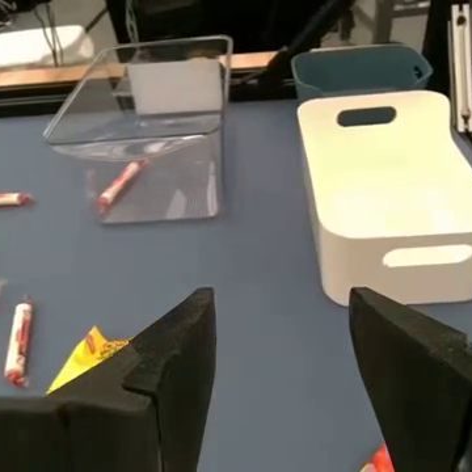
**Question:** From the camera's perspective, if the gripper moves sideways to knock the pink-red candy roll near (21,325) aside, is the gripper side farthest from the pink-red candy roll its right or left? Return JSON.
**Answer:** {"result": "right"}

**Question:** A puck slides from the pink-red candy roll horizontally toward the right border of the image. Will it go over the image's central vertical line? Return JSON.
**Answer:** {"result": "yes"}

